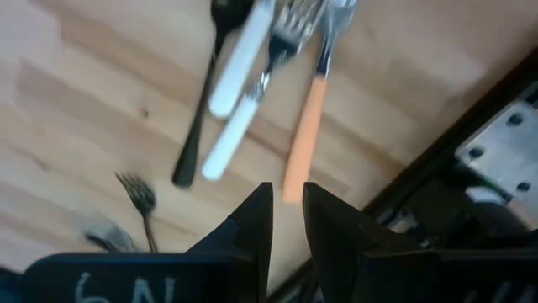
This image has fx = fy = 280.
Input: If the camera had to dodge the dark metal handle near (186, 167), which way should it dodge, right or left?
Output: Right.
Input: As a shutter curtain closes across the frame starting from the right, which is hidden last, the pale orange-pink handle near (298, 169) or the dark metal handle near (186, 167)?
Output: The dark metal handle.
